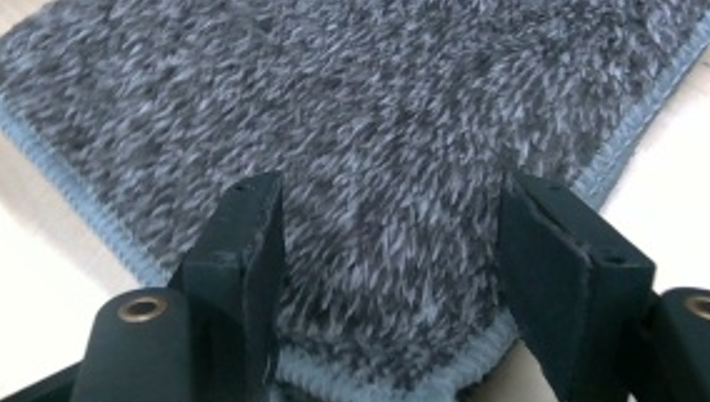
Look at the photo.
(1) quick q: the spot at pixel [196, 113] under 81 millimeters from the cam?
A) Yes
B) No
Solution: B
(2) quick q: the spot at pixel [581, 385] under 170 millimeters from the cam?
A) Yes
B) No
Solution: A
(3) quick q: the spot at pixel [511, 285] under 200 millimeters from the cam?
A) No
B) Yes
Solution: B
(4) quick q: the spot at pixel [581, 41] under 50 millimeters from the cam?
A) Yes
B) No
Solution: B
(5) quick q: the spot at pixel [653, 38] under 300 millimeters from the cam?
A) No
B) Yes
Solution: B
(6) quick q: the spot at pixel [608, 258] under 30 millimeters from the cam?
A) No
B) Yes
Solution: A
